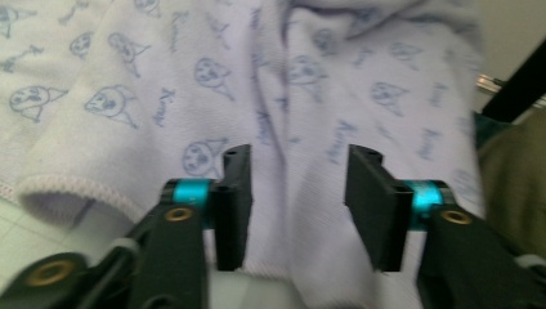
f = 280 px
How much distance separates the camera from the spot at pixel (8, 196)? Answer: approximately 134 mm
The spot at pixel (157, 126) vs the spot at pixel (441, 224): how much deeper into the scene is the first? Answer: approximately 86 mm
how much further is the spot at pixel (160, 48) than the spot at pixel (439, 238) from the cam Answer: approximately 116 mm
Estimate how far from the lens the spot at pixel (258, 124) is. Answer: approximately 166 mm
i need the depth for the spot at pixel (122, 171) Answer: approximately 125 mm
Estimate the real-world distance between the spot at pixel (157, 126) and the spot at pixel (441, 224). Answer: approximately 139 mm
